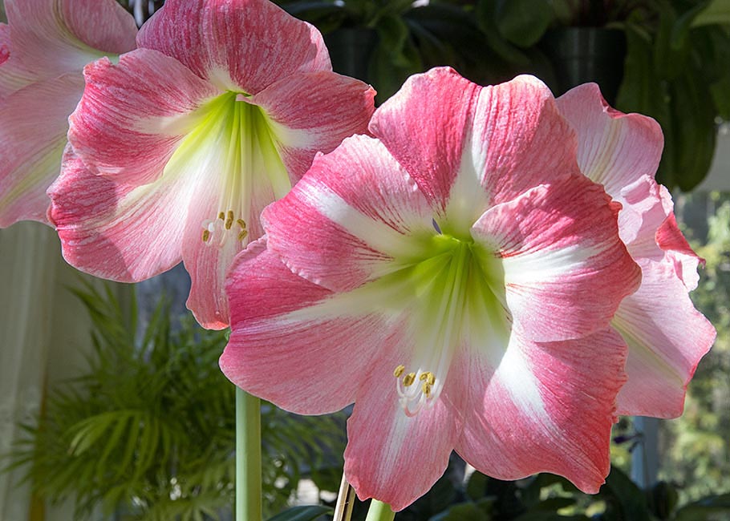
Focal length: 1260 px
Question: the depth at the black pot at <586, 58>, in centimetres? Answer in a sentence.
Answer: The distance from the camera to the black pot at <586, 58> is 157.3 centimetres.

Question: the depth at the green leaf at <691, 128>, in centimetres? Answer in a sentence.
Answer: The distance from the camera to the green leaf at <691, 128> is 175.1 centimetres.

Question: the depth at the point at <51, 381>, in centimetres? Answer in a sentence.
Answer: The distance from the camera to the point at <51, 381> is 250.2 centimetres.

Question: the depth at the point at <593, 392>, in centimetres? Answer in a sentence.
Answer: The distance from the camera to the point at <593, 392> is 51.4 centimetres.

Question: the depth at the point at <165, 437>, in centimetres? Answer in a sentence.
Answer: The distance from the camera to the point at <165, 437> is 223.2 centimetres.

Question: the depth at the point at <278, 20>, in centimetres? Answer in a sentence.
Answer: The distance from the camera to the point at <278, 20> is 54.1 centimetres.

